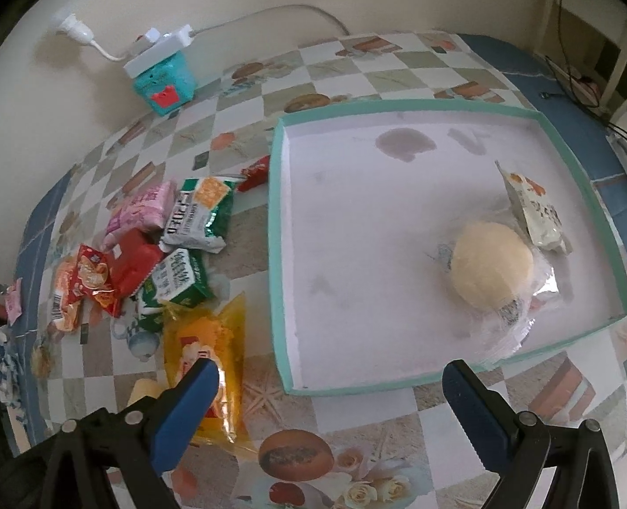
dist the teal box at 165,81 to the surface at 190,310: 35.2 centimetres
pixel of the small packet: 534,209
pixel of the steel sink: no steel sink in this image
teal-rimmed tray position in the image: 279,279
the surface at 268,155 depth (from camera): 25.4 centimetres
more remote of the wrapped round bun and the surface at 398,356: the surface at 398,356
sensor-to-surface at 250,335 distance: 18.5 centimetres
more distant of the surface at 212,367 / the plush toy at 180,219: not in the image
